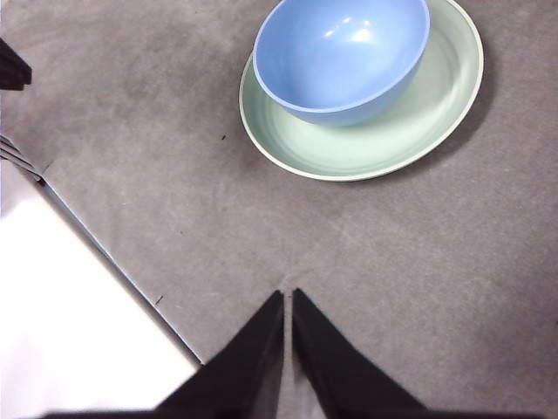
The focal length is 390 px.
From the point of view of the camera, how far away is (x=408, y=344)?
26.4 cm

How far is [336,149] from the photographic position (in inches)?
13.06

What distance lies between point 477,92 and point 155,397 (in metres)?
0.345

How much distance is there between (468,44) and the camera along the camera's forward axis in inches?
12.17

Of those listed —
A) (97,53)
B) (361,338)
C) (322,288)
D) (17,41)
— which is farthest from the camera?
(17,41)

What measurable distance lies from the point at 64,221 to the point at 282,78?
259 millimetres

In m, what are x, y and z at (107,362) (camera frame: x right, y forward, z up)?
(-0.146, 0.323, -0.126)

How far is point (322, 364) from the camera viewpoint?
7.9 cm

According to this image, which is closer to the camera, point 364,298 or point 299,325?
point 299,325

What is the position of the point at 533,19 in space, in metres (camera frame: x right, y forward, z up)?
(0.204, 0.324, 0.156)

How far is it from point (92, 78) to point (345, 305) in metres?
0.395

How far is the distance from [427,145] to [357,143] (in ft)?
0.193

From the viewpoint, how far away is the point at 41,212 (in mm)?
409

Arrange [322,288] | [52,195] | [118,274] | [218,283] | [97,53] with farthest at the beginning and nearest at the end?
[97,53]
[52,195]
[118,274]
[218,283]
[322,288]

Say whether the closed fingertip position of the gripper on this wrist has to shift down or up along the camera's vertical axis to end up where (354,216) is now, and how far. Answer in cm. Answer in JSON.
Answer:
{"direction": "up", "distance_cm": 2.3}

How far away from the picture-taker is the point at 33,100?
0.485 metres

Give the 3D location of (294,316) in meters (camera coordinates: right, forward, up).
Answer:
(0.002, 0.104, -0.029)

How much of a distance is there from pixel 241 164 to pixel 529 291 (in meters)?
0.243

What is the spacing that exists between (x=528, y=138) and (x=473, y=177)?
0.049 m

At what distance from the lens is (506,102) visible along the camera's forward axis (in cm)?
30.5

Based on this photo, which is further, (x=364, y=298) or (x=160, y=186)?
(x=160, y=186)

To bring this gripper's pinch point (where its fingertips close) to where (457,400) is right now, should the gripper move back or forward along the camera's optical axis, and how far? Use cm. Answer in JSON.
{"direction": "forward", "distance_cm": 12.1}

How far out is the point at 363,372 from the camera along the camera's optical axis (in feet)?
0.251

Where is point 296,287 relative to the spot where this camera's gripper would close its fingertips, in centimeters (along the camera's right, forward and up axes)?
(0.7, 17.8, -3.1)

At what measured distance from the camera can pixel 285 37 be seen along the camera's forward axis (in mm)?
346

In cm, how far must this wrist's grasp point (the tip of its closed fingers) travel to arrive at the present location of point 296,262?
18.6

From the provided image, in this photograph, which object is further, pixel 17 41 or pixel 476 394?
pixel 17 41
